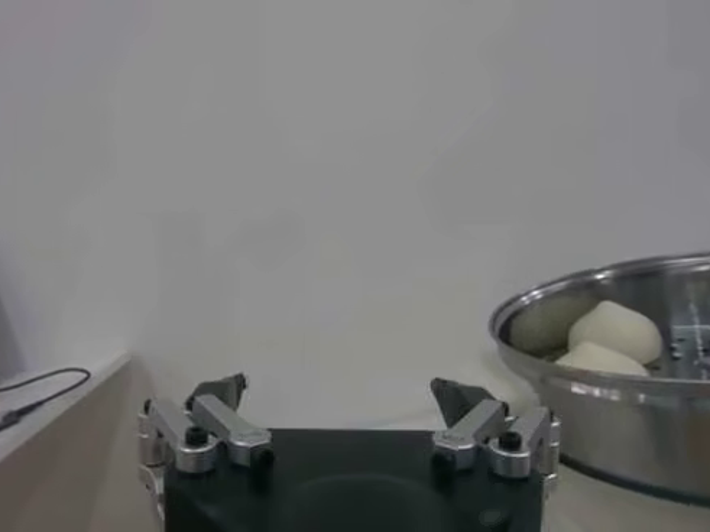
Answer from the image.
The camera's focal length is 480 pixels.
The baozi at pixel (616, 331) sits 458mm from the camera.
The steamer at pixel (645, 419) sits 279mm from the camera.
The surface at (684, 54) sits 683mm from the camera.
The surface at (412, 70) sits 697mm from the camera.
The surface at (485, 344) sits 735mm from the camera.
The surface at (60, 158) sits 718mm from the camera.
